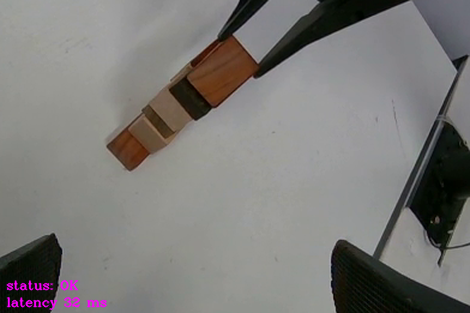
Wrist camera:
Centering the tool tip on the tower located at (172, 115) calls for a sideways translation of 1 inch left.
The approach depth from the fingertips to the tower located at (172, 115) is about 7 inches.
